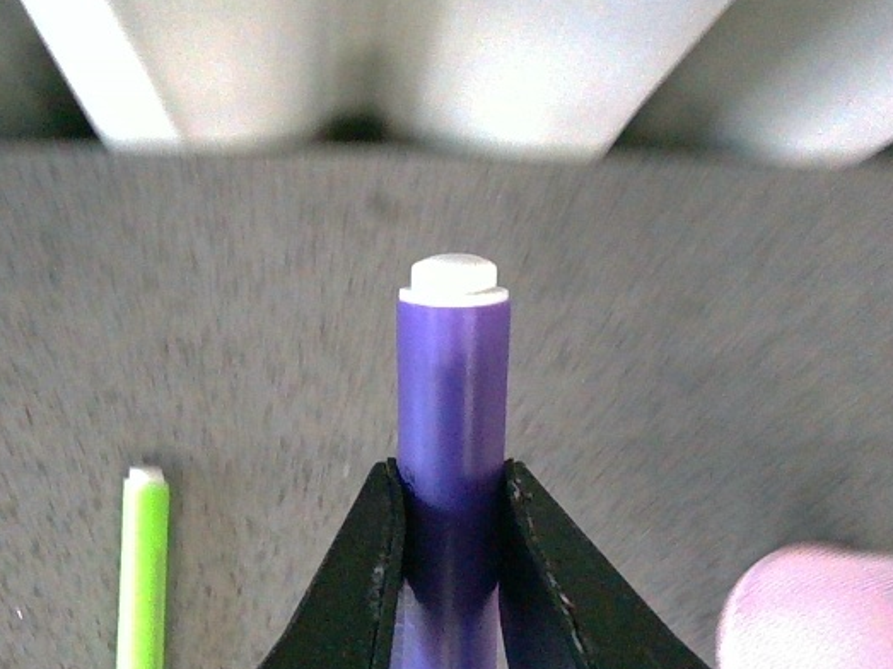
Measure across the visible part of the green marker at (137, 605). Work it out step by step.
Real size ≈ 1.4 cm
Edge pixels: (120, 605), (164, 607)
Size in pixels = √((164 − 120)² + (607 − 605)²) = 44 px
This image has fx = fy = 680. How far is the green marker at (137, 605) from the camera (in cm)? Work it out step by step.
Distance from the camera = focal length × real size ÷ size in pixels = 680 × 1.4 ÷ 44 = 21.6 cm
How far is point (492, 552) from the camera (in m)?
0.090
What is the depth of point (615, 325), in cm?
27.7
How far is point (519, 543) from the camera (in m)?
0.081
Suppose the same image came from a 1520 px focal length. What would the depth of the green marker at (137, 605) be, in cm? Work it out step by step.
Distance from the camera = focal length × real size ÷ size in pixels = 1520 × 1.4 ÷ 44 = 48.4 cm
